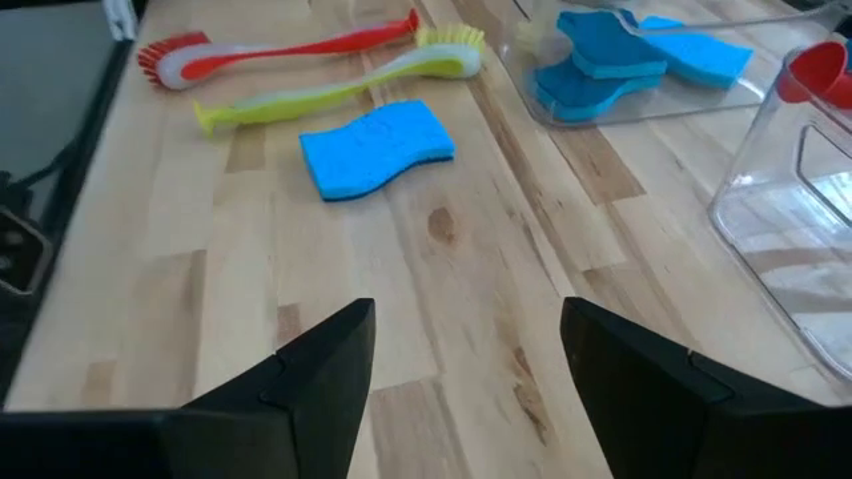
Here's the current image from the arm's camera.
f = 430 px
If a conveyor moved the sponge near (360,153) sideways until it reached the gripper, would it carry the sponge left or right in the camera image?
Right
In the camera's view, would moving the gripper a little to the left bring it sideways nearer to the sponge?
Yes
